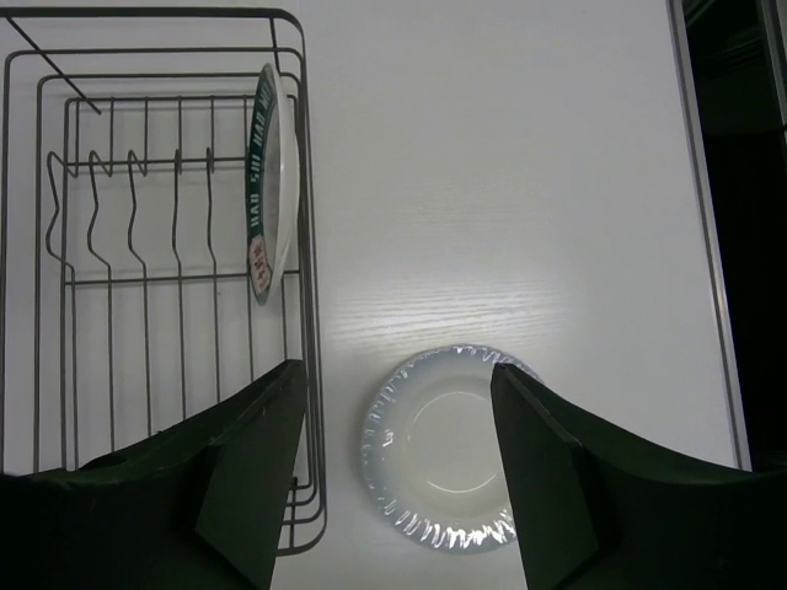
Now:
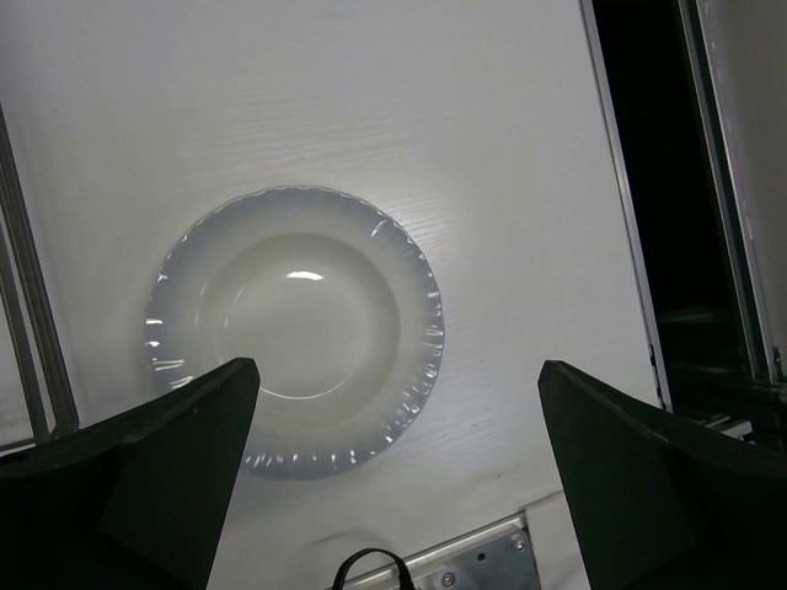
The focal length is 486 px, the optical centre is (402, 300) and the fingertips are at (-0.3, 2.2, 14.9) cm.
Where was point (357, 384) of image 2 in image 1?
[498, 484]
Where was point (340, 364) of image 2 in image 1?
[485, 465]
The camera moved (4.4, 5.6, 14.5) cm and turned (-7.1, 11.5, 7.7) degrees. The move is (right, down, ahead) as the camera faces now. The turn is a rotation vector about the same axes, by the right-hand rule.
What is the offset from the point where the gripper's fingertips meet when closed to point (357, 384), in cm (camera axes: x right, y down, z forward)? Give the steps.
In image 1: (498, 484)
Lens distortion: small
Without the rotation = (498, 484) rotated by (7.1, -11.5, -7.7) degrees = (416, 407)
Parallax in x = 416 - 357 = 59 px
Pixels from centre = 416 - 402 = 14 px
Depth = (focal length × move right - pixels from centre × move ahead) / parallax = (486 × 4.4 - 14 × 14.5) / 59 = (2138.4 - 203) / 59 = 1935.4 / 59 = 32.8 cm
Right of the camera = (x - centre x) × depth / focal length = (357 - 402) × 32.8 / 486 = -3.0 cm
Down from the camera = (y - centre y) × depth / focal length = (384 - 300) × 32.8 / 486 = 5.7 cm
From the fingertips = (right, down, depth) - fingertips = (-3.0, 5.7, 32.8) - (-0.3, 2.2, 14.9) = (-2.7, 3.5, 17.9) cm
Between the fingers? no
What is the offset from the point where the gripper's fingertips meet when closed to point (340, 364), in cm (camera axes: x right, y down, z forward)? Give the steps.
In image 1: (485, 465)
Lens distortion: small
Without the rotation = (485, 465) rotated by (7.1, -11.5, -7.7) degrees = (402, 393)
Parallax in x = 402 - 340 = 62 px
Pixels from centre = 402 - 402 = 0 px
Depth = (focal length × move right - pixels from centre × move ahead) / parallax = (486 × 4.4 - 0 × 14.5) / 62 = (2138.4 - 0) / 62 = 2138.4 / 62 = 34.5 cm
Right of the camera = (x - centre x) × depth / focal length = (340 - 402) × 34.5 / 486 = -4.4 cm
Down from the camera = (y - centre y) × depth / focal length = (364 - 300) × 34.5 / 486 = 4.5 cm
From the fingertips = (right, down, depth) - fingertips = (-4.4, 4.5, 34.5) - (-0.3, 2.2, 14.9) = (-4.1, 2.3, 19.6) cm
Between the fingers? no
